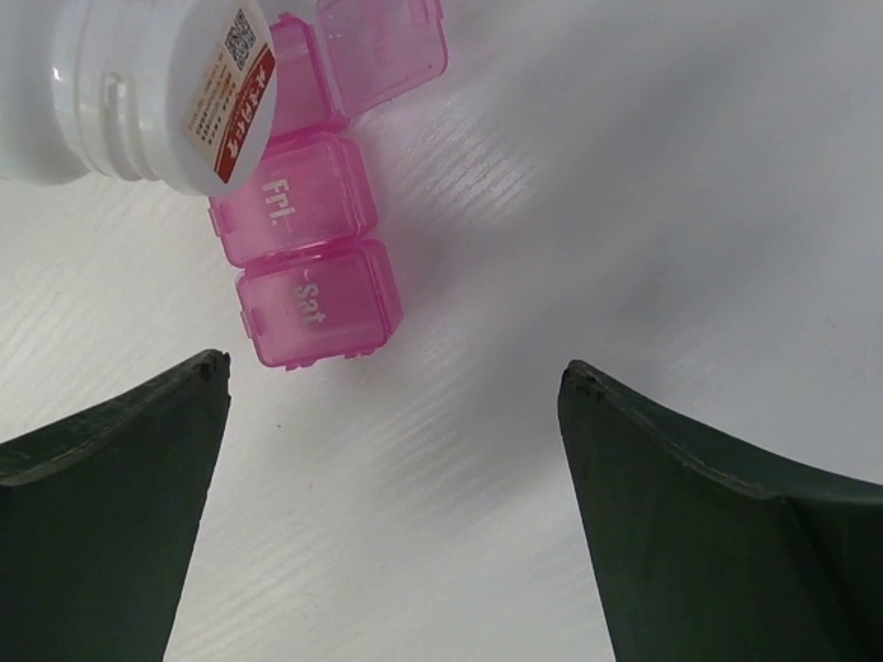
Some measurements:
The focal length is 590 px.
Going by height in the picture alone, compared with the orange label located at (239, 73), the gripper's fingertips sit lower.
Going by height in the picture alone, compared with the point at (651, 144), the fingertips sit lower.
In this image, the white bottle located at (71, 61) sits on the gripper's left.
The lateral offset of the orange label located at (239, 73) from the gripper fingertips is 28 millimetres left.
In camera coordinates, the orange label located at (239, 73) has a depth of 112 millimetres.
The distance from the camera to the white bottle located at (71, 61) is 98 millimetres.
